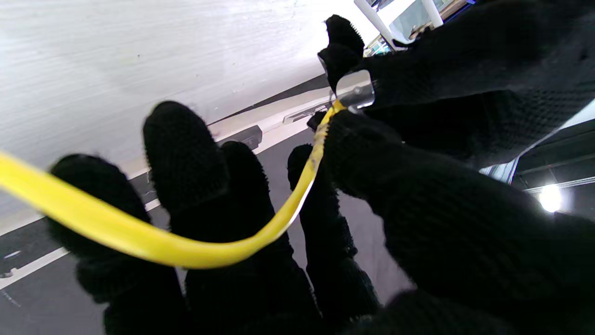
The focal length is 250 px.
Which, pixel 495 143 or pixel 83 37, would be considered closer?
pixel 495 143

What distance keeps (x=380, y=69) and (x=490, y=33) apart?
0.126 feet

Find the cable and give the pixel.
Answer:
(298, 195)

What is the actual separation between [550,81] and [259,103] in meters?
0.558

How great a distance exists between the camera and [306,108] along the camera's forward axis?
2.322ft

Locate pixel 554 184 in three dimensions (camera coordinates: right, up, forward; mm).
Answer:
(3553, -226, 3393)

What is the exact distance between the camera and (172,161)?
0.069 metres

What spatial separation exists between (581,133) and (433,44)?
4.995 meters

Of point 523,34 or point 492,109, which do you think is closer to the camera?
point 523,34

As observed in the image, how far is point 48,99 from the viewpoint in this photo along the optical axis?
0.188 metres

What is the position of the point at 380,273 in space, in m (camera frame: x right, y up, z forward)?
(0.216, -0.263, 0.634)

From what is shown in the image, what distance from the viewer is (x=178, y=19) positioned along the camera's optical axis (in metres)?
0.203

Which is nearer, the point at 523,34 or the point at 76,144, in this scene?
the point at 523,34

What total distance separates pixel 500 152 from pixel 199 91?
1.097ft

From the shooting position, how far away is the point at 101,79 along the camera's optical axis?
20.5 cm

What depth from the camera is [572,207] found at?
10.353 ft

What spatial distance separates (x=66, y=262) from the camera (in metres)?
0.350

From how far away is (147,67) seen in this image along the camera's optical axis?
9.01 inches
